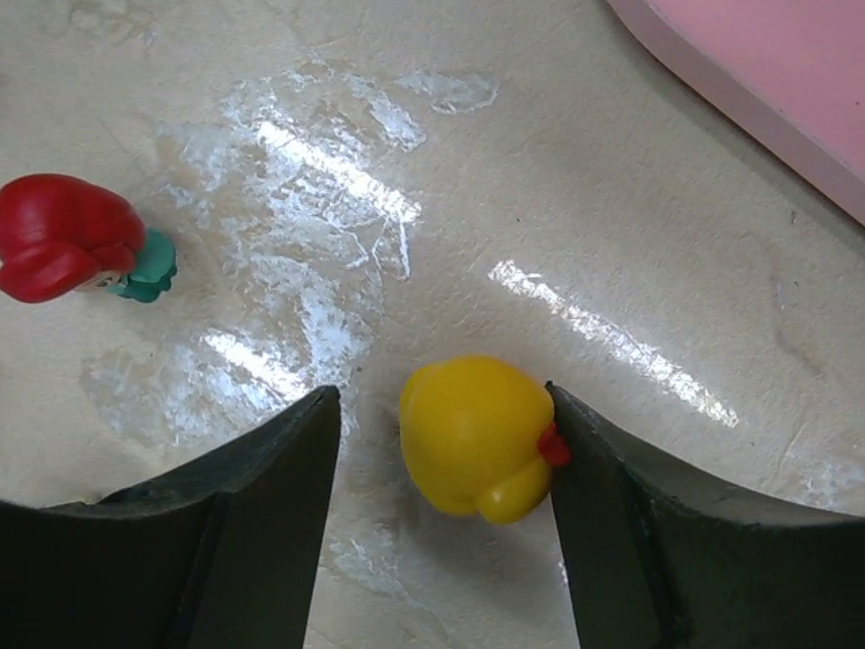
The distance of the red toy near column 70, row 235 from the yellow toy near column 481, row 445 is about 116 millimetres.
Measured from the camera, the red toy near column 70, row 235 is 134 millimetres away.
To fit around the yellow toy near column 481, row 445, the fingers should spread 37 millimetres.
